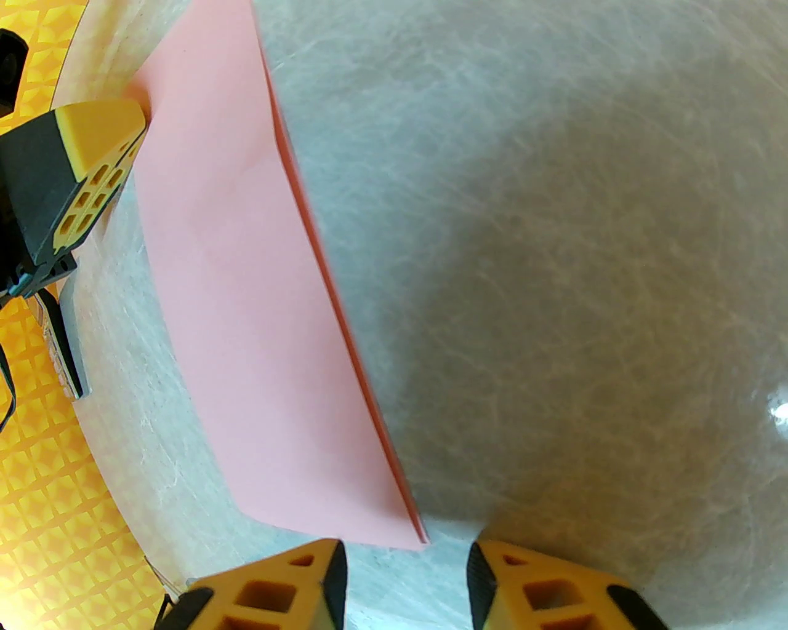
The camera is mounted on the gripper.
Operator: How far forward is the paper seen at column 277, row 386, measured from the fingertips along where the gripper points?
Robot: roughly 35 mm
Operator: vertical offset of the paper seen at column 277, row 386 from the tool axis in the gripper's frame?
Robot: up by 22 mm
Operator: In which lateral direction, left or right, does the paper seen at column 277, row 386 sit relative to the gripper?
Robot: left
